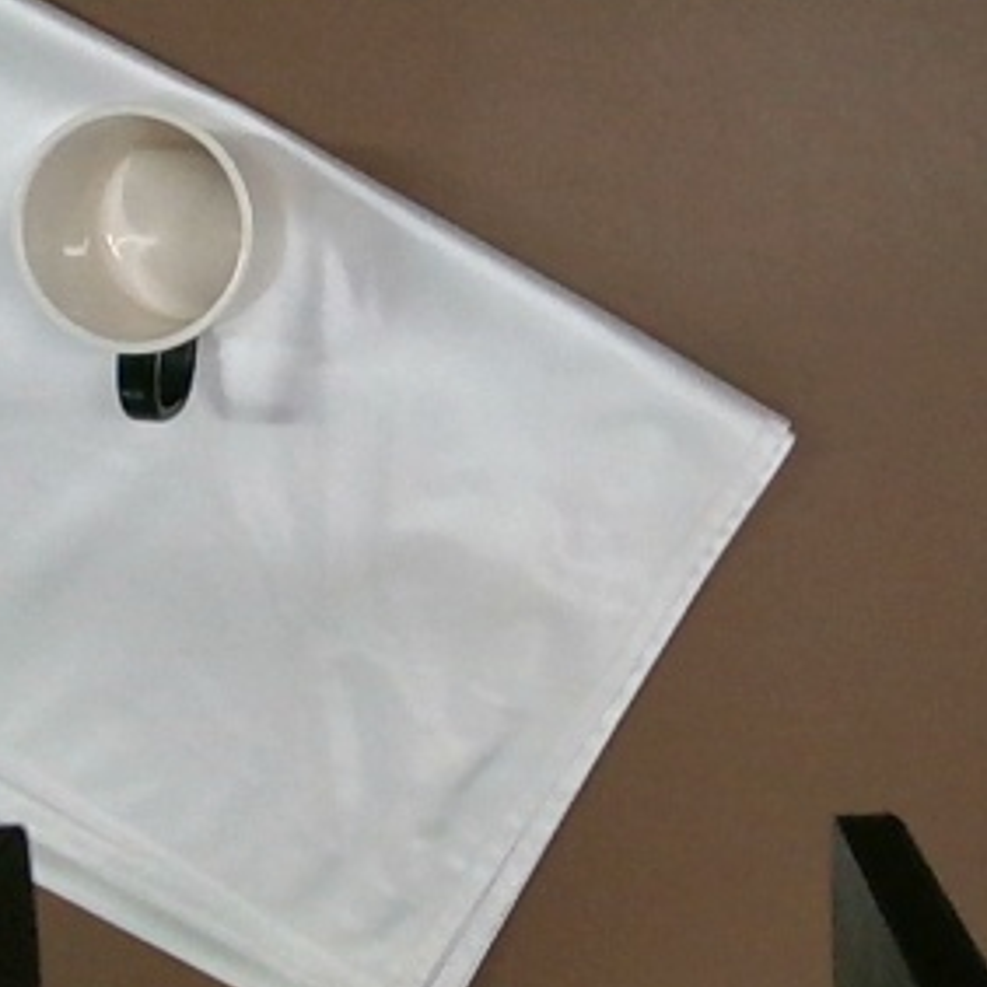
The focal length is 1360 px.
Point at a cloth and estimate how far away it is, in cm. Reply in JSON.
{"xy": [288, 656], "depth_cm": 61.0}
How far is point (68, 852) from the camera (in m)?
0.620
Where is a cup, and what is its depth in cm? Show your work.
Location: (134, 225)
Edges: (82, 339), (183, 124)
Size in the image = sqrt((183 - 82)**2 + (339 - 124)**2) = 238 px
Physical size ~ 10.3 cm
Depth = focal length * physical size / size in the image = 1360 * 10.3 / 238 = 58.9 cm
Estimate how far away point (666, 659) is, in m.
0.605
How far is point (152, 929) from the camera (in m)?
0.621
